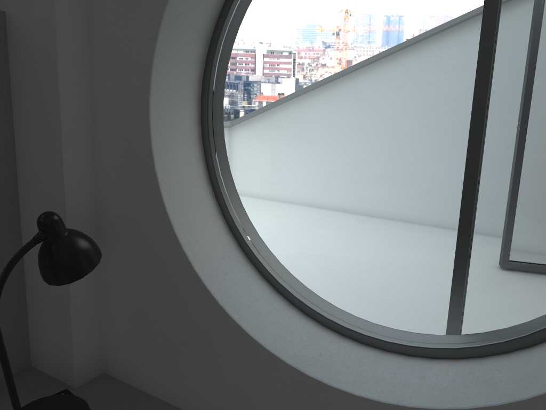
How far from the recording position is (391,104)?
20.9 meters

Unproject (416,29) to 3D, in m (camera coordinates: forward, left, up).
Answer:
(30.98, -9.42, 10.59)

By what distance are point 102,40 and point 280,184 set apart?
67.1ft

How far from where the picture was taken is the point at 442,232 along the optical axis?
2020cm

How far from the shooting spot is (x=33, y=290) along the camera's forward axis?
1825 mm

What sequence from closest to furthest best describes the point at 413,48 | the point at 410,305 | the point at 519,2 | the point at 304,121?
the point at 410,305
the point at 413,48
the point at 304,121
the point at 519,2

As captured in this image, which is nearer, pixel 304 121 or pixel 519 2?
pixel 304 121

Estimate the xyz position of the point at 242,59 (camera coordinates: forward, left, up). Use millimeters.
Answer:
(31318, 1996, 8688)

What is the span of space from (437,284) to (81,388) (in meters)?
18.8

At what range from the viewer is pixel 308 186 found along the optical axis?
21.9m

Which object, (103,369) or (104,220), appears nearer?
(104,220)

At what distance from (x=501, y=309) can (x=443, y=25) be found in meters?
21.8

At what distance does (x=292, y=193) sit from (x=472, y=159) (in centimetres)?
792

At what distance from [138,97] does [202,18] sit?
35 cm

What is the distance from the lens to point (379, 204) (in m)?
21.2

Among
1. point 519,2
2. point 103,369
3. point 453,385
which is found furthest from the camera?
point 519,2

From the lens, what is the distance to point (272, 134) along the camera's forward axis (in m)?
22.0

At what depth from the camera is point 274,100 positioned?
3220 centimetres

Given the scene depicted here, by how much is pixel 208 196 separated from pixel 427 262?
19120mm

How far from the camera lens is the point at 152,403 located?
1712mm

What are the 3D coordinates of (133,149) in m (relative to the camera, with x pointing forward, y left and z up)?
(1.61, 0.48, 0.14)

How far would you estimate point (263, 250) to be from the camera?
1895 cm

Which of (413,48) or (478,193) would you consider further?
(478,193)
